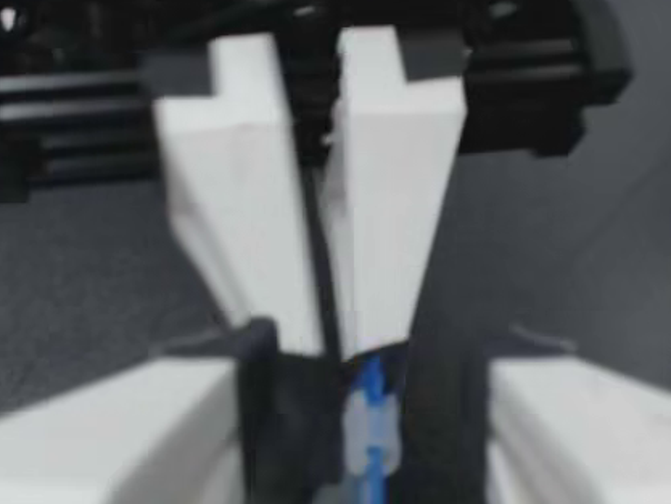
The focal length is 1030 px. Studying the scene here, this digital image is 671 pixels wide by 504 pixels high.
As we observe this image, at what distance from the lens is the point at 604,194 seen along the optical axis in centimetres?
39.8

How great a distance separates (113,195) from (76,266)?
0.034 metres

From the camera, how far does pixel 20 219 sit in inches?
15.31

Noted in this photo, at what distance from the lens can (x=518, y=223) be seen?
38.9 centimetres

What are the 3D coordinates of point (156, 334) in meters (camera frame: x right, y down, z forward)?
(-0.063, 0.029, 0.360)

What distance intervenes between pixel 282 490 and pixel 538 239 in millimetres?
137

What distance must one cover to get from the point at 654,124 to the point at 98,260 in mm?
226

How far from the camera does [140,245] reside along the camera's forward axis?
1.255 ft

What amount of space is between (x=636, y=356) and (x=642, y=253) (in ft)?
0.150

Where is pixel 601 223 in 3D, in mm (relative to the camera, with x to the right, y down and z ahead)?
(101, -11, 390)

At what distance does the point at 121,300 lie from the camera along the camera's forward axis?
1.209 feet

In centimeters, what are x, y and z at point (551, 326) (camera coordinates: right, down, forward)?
(7.7, 2.6, 36.3)

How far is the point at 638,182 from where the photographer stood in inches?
15.78

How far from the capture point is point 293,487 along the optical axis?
0.328m

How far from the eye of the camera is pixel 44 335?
14.18 inches

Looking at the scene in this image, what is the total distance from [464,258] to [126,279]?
0.124 meters

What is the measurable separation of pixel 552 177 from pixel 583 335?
0.071m

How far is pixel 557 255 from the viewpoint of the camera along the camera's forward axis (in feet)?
1.250
